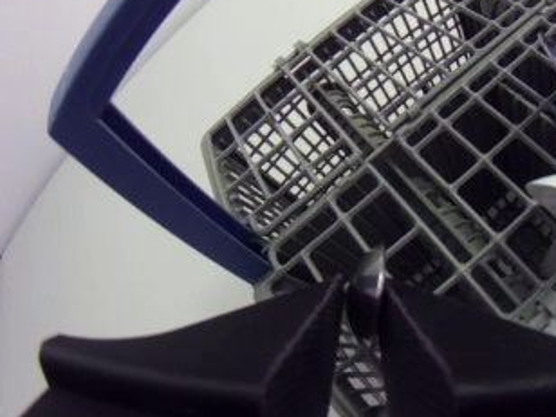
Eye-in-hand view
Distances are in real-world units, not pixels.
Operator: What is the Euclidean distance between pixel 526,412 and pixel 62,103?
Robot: 9.2 centimeters
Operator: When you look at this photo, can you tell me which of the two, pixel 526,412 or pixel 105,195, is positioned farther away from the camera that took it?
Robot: pixel 105,195
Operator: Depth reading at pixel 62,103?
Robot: 7.4 centimeters
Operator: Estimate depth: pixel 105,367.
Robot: 4.1 centimeters
